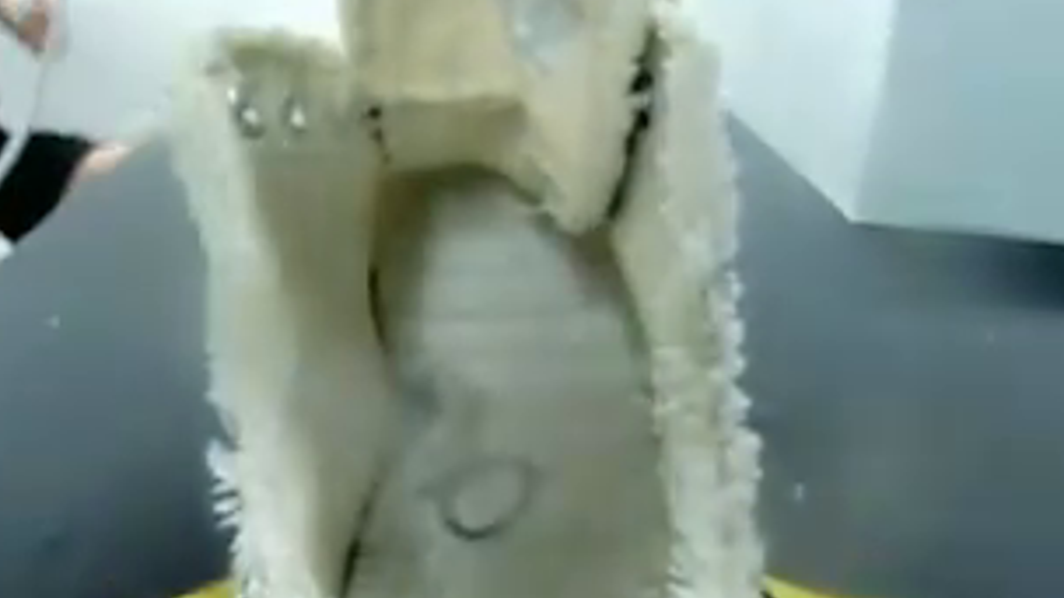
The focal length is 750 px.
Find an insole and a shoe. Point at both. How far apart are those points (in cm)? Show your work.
Insole: at (512, 571), depth ≈ 13.0 cm
Shoe: at (488, 463), depth ≈ 15.0 cm
Offset across the image ≈ 1.8 cm
Depth offset = 15.0 - 13.0 = 2.0 cm
Straight-line distance = √(offset across the image² + depth offset²) = √(1.8² + 2.0²) = 2.7 cm
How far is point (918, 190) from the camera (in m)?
0.32
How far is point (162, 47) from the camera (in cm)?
142.8
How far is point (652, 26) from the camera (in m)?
0.12
